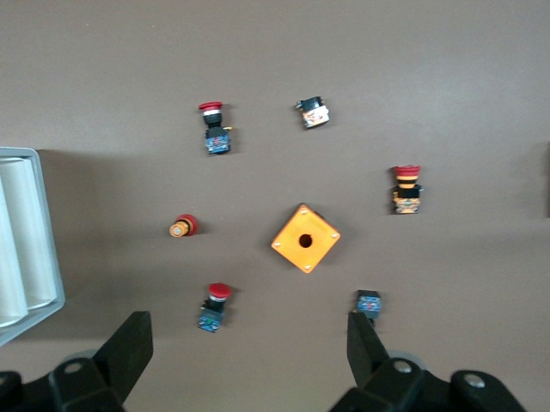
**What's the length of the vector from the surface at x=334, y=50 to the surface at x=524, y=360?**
24.2in or so.

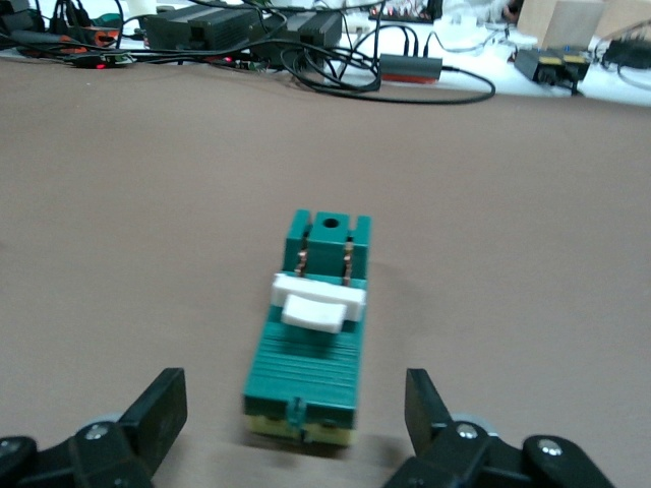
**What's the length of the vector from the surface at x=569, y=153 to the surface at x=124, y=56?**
24.2in or so.

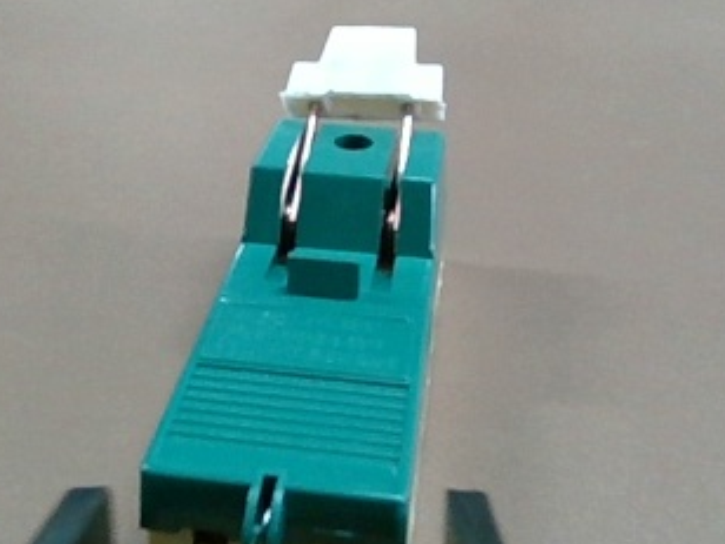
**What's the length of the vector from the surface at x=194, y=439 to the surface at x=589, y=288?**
5.3in or so.

